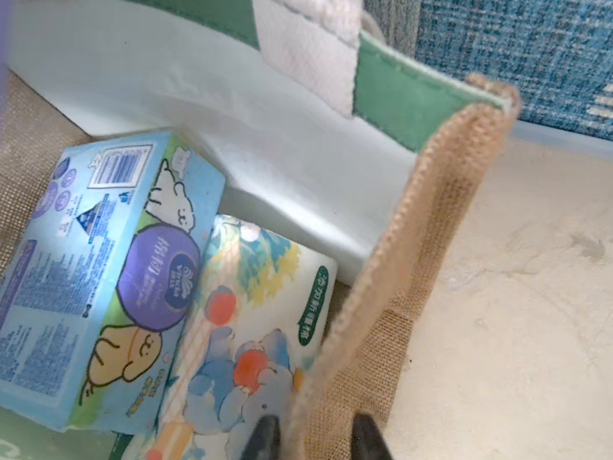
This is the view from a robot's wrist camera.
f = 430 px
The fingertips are 21 cm off the work surface.
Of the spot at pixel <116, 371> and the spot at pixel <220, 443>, the spot at pixel <116, 371> is higher.
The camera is 32 cm above the work surface.
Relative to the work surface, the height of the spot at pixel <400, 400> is 0 cm.
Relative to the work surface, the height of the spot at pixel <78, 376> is 12 cm.
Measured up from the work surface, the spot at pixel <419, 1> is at 8 cm.
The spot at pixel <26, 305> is 12 cm above the work surface.
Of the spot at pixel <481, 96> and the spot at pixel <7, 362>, the spot at pixel <481, 96> is higher.
